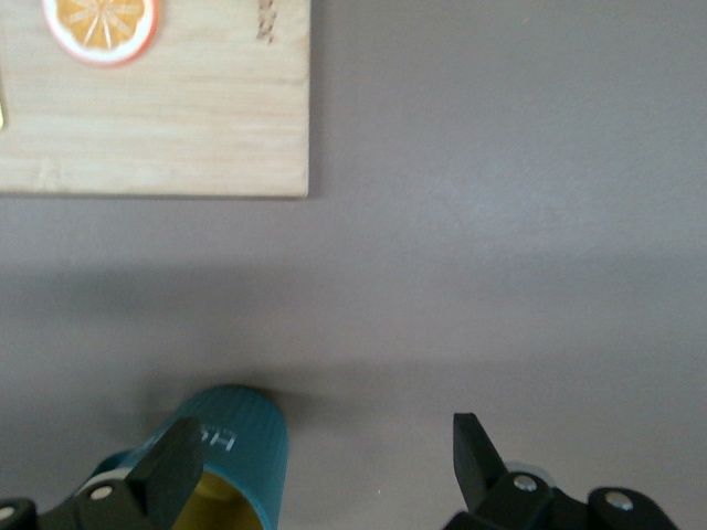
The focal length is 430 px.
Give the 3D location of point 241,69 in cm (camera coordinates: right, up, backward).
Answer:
(-6.4, 11.0, -23.6)

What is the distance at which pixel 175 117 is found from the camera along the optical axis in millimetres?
235

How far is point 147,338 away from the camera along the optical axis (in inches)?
10.08

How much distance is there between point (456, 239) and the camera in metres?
0.27

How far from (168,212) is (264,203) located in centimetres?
5.7

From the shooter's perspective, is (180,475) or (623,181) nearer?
(180,475)

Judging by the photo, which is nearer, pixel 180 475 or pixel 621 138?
pixel 180 475

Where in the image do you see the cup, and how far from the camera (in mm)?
(238, 464), 184 mm

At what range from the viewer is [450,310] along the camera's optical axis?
0.27 m

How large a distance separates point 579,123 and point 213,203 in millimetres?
232

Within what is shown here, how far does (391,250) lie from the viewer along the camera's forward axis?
26.3 centimetres

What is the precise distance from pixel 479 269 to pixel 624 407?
0.445ft

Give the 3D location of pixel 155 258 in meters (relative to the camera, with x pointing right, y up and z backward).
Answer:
(-0.120, 0.005, -0.254)

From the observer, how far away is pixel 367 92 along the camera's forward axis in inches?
10.11

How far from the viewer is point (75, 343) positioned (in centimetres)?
25.3

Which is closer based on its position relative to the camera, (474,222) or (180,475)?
(180,475)

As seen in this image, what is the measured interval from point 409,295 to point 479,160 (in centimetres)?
9.4

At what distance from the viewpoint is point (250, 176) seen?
9.49 inches
